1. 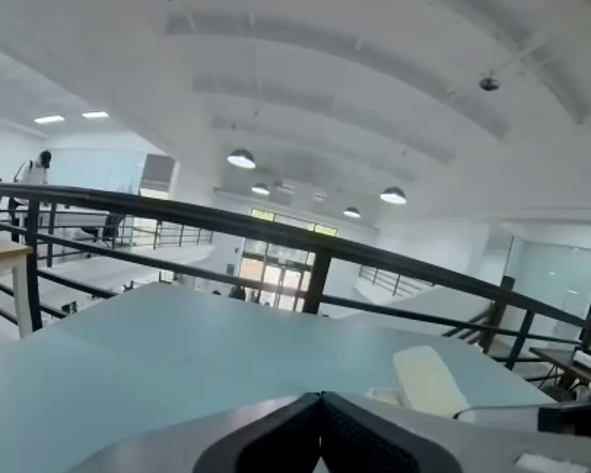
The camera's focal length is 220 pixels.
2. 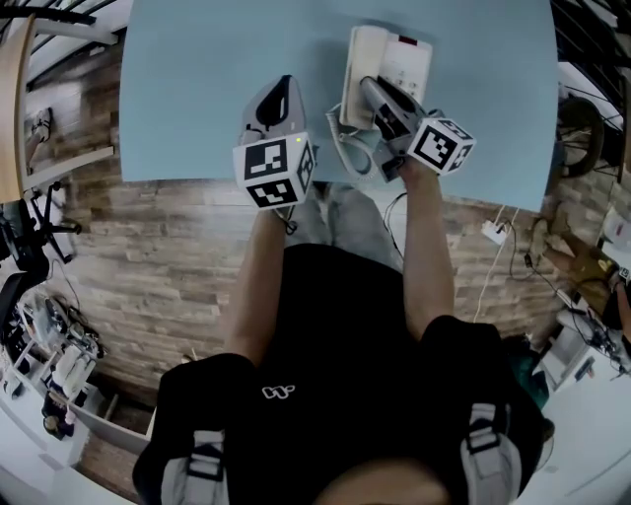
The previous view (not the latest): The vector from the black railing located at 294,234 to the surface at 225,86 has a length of 4.82 metres.
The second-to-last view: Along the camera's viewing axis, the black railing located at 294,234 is 0.80 metres out.
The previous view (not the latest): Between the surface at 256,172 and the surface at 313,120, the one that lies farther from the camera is the surface at 256,172.
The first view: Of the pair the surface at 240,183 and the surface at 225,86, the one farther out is the surface at 240,183.
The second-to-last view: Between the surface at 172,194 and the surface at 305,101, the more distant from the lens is the surface at 172,194.
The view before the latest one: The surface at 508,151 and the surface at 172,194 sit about 7.60 metres from each other.
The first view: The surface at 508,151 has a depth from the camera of 3.11 metres.
